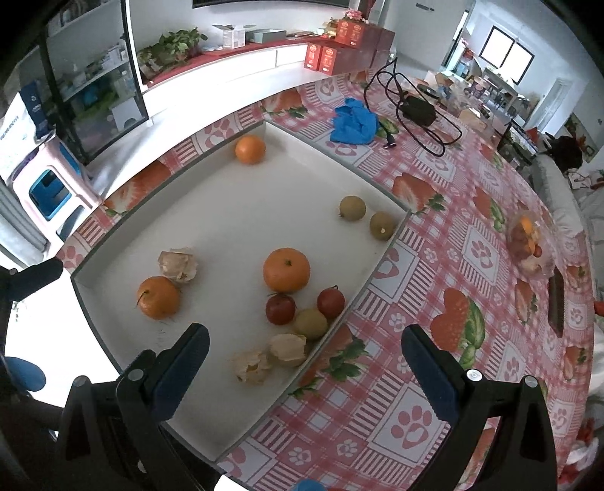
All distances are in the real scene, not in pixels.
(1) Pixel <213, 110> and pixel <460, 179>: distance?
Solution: around 1447mm
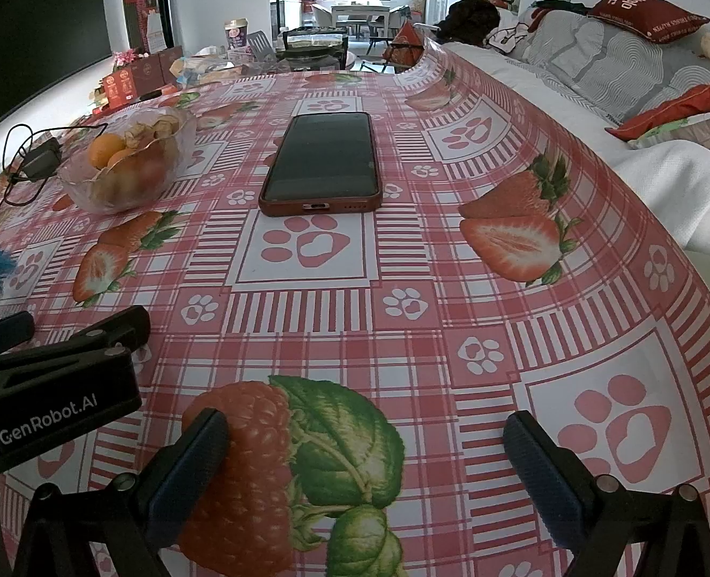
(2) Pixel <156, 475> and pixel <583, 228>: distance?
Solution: around 193mm
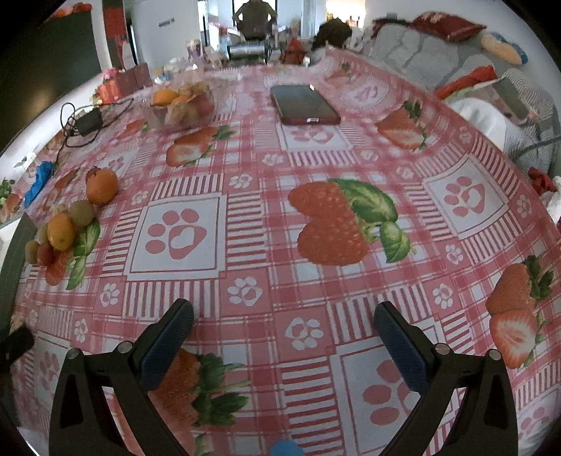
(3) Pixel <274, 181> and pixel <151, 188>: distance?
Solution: around 115mm
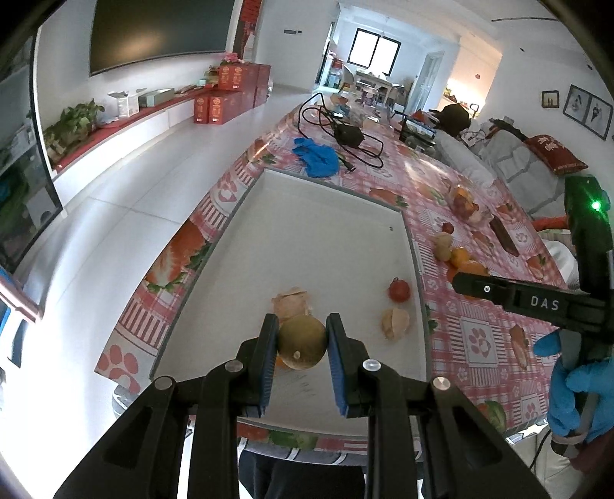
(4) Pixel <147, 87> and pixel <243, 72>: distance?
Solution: around 999mm
